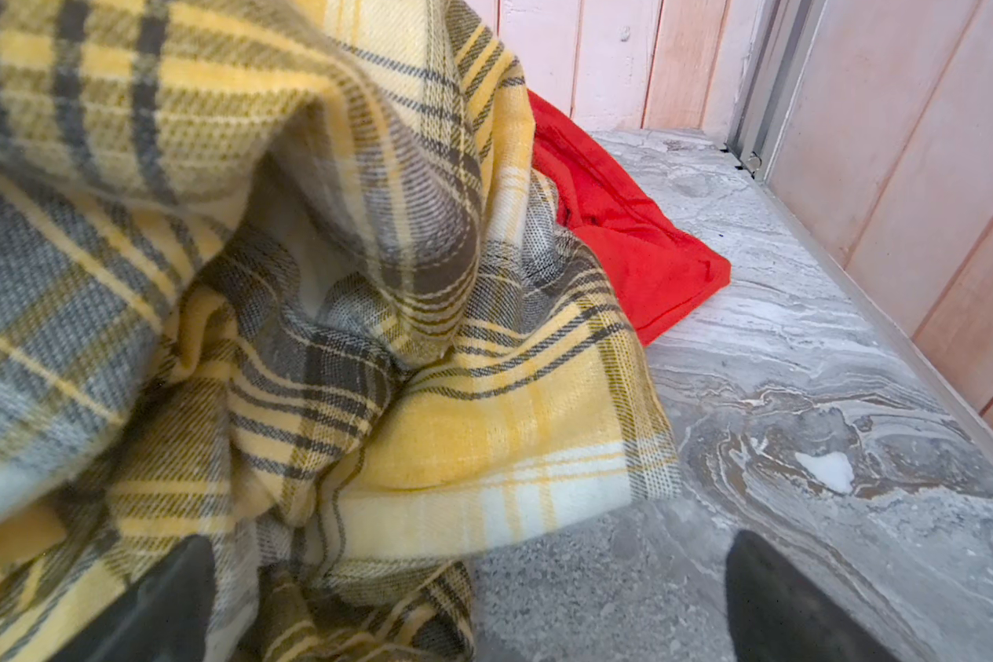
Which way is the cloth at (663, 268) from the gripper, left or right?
Right, that's it.
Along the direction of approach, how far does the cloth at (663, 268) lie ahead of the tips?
About 194 mm, forward only.
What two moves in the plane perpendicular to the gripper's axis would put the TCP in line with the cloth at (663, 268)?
It's 108 mm to the right and 46 mm down in the gripper's frame.
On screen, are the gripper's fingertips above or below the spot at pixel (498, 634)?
The gripper's fingertips appear above the spot at pixel (498, 634) in the frame.
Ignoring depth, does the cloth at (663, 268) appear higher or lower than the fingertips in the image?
The cloth at (663, 268) is higher in the image.
